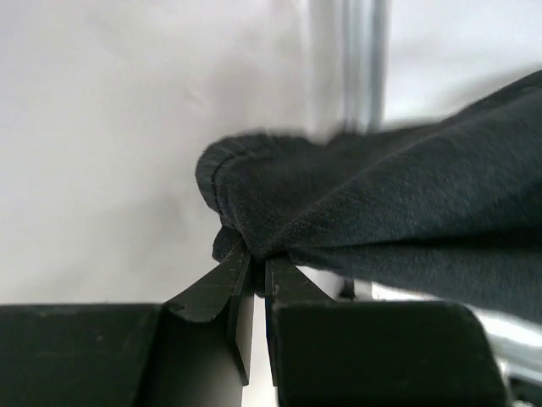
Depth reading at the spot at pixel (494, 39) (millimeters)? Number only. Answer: 223
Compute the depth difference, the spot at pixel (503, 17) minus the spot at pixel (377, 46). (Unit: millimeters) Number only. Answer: -53
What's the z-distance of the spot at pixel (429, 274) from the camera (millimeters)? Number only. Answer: 143
